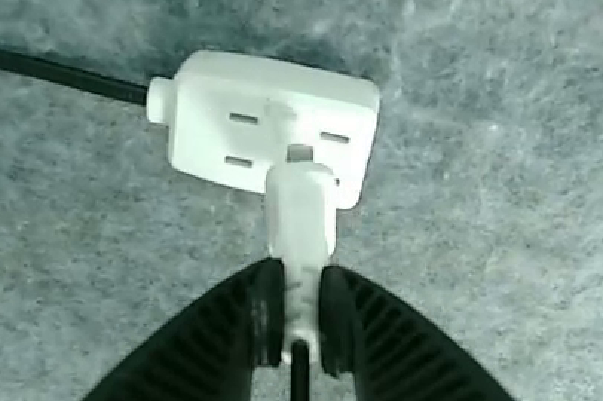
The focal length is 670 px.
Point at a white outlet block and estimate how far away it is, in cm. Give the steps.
Pixel: (235, 109)
Endpoints: (147, 101), (370, 148)
Size in pixels = √((370 - 147)² + (148 - 101)²) = 228 px
True size ≈ 5.6 cm
Distance = focal length × true size / size in pixels = 670 × 5.6 / 228 = 16.5 cm
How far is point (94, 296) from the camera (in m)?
0.20
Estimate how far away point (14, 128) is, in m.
0.18
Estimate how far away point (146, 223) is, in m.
0.19
